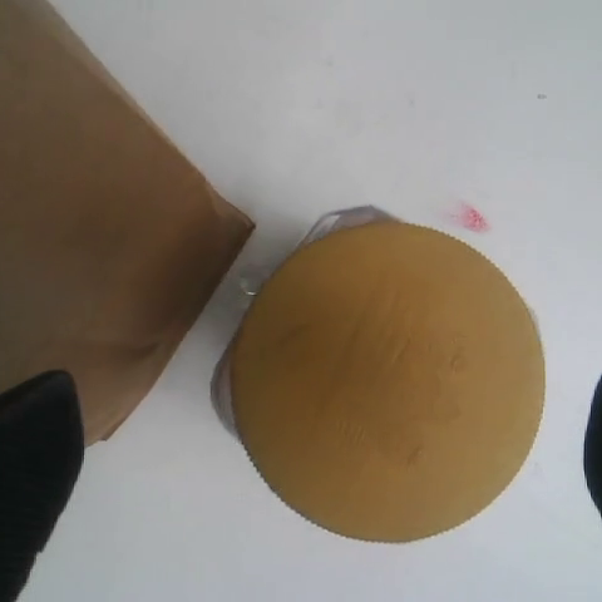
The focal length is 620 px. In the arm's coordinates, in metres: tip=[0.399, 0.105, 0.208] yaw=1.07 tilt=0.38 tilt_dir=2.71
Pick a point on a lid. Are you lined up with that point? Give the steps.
Lid: at (389, 378)
Spot straight below the gripper: (331, 396)
Error right in the picture ≈ 0.016 m
Error up in the picture ≈ 0.006 m
Picture right, in the arm's axes = (cos(yaw), sin(yaw)) = (cos(1.07), sin(1.07)) = (0.480, 0.877)
Picture up, in the arm's axes = (-sin(yaw), cos(yaw)) = (-0.877, 0.480)
Move = error right * picture right + error up * picture up = 0.016 * (0.480, 0.877) + 0.006 * (-0.877, 0.480) = (0.002, 0.017) m
Goal = tip + move = (0.399, 0.105) + (0.002, 0.017) = (0.401, 0.122) m
Length of the move = sqrt(0.002^2 + 0.017^2) = 0.017 m
Lined up (within 0.02 m)? 0.017 < 0.02, so yes
